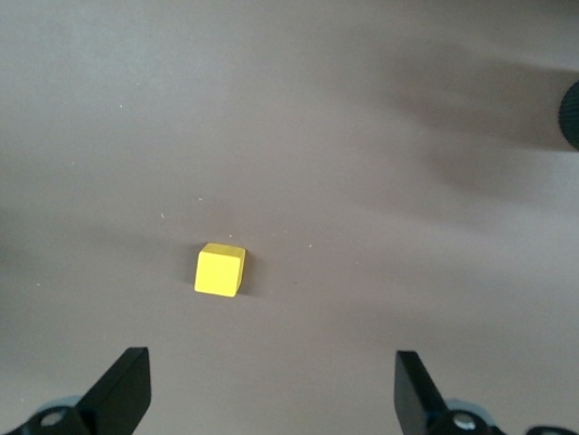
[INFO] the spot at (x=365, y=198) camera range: 20.7 in
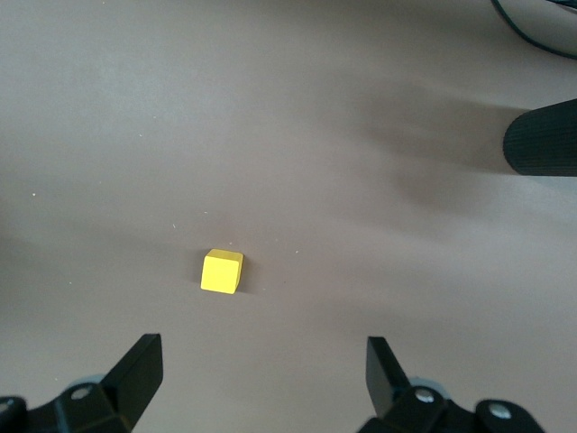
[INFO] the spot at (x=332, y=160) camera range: 20.4 in
